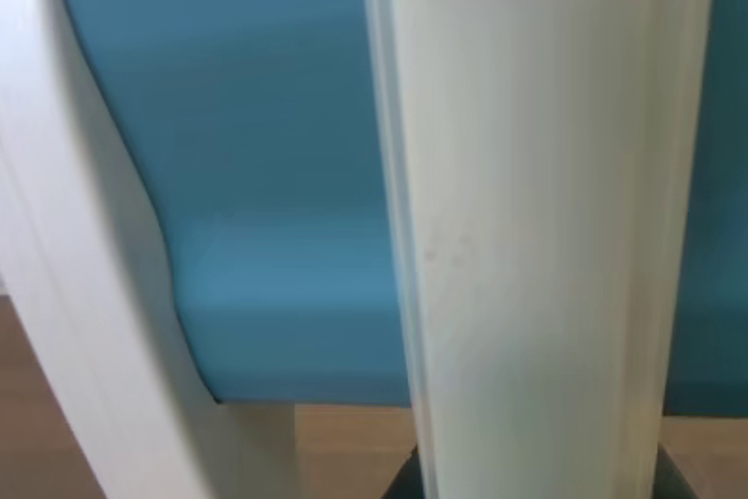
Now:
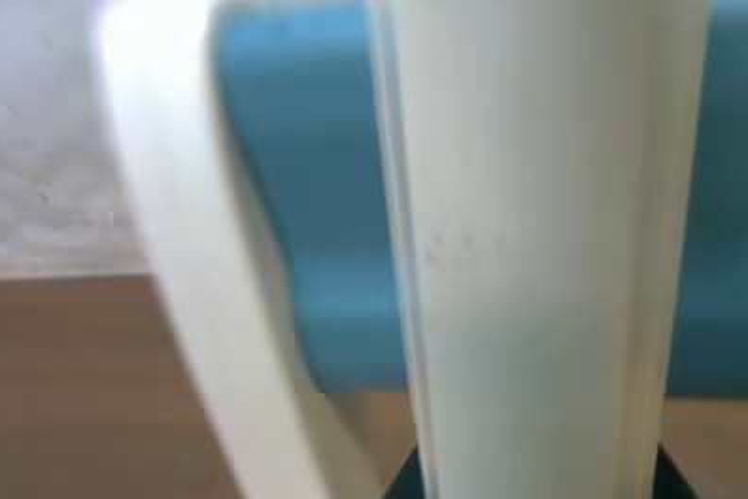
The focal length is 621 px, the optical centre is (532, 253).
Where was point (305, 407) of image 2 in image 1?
[198, 438]
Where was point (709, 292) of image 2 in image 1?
[702, 282]
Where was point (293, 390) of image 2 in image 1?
[181, 416]
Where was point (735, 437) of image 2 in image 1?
[737, 470]
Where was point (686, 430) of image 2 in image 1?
[683, 461]
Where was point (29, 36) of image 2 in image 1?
out of view
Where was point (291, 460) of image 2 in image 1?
out of view
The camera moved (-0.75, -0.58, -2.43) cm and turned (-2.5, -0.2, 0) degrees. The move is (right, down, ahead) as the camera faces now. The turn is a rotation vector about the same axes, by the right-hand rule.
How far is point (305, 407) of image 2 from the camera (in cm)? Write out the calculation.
Match in image 1: (198, 438)
Lens distortion: small
Without the rotation = (198, 438) rotated by (2.5, 0.2, 0) degrees = (205, 409)
Disparity in x = 205 - 305 = -100 px
Pixels from centre = 205 - 532 = -327 px
Depth = (focal length * move right - pixels from centre * move ahead) / disparity = (621 * (-0.75) - (-327) * (-2.43)) / (-100) = (-465.75 - 794.61) / (-100) = -1260.36 / (-100) = 12.6 cm
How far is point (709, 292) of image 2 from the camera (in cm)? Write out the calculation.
Match in image 1: (702, 282)
Lens distortion: small
Without the rotation = (702, 282) rotated by (2.5, 0.2, 0) degrees = (704, 255)
Disparity in y = 255 - 292 = -37 px
Pixels from centre = 255 - 253 = 2 px
Depth = (focal length * move down - pixels from centre * move ahead) / disparity = (621 * (-0.58) - 2 * (-2.43)) / (-37) = (-360.18 - (-4.86)) / (-37) = -355.32 / (-37) = 9.6 cm
